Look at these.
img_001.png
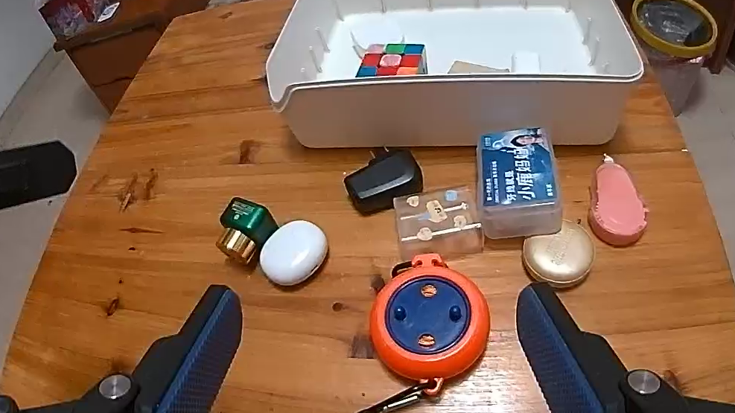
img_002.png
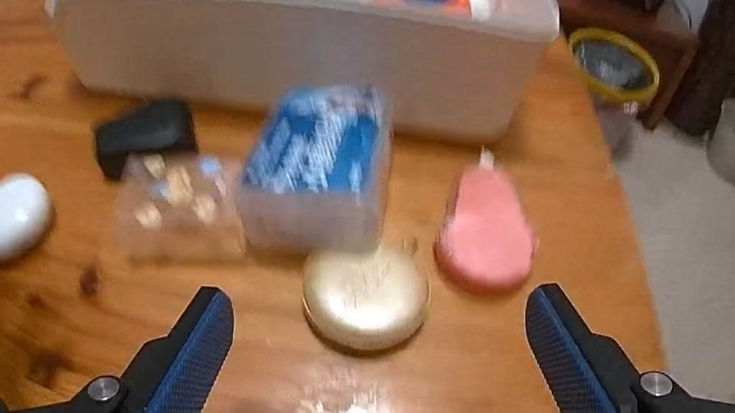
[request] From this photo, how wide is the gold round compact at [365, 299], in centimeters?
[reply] 5.1 cm.
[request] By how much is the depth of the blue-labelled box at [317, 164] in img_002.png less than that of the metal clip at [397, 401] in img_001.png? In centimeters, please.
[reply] 8.0 cm.
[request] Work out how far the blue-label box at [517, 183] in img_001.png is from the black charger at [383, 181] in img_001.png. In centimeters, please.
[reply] 10.4 cm.
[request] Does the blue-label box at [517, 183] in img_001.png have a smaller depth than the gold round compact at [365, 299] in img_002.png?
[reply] No.
